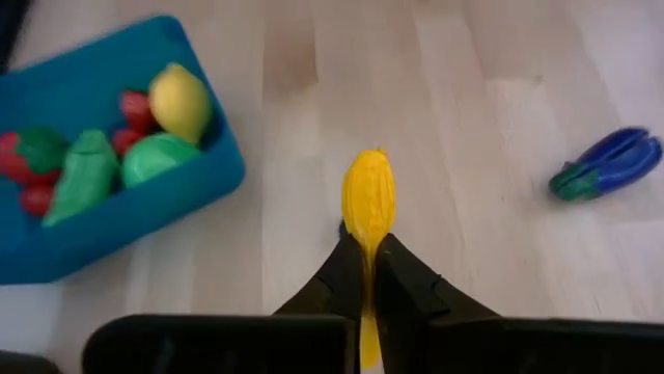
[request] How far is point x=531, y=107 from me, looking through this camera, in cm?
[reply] Approx. 26.6 cm.
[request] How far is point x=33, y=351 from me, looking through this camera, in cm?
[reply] Approx. 21.6 cm.
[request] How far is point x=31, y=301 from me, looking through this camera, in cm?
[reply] Approx. 22.8 cm.
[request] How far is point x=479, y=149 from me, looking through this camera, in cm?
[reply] Approx. 25.4 cm.
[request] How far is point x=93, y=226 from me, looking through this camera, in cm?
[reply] Approx. 19.5 cm.
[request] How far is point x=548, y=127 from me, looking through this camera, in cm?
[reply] Approx. 25.8 cm.
